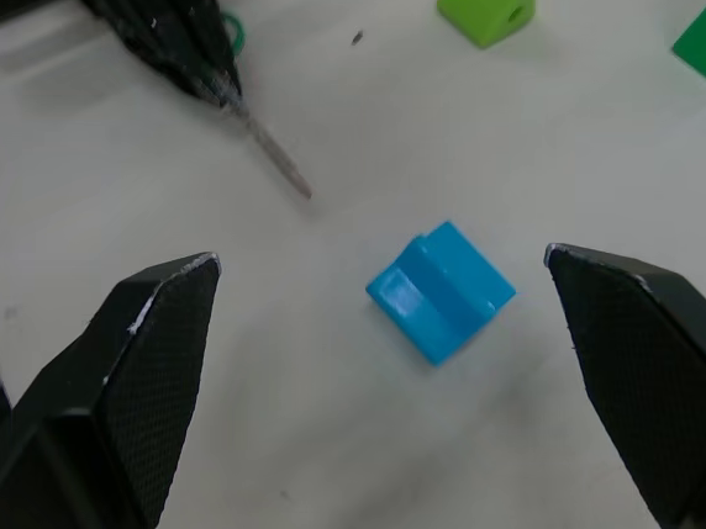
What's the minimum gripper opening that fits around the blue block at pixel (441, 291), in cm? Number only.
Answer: 3
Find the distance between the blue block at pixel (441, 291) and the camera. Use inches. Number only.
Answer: 5
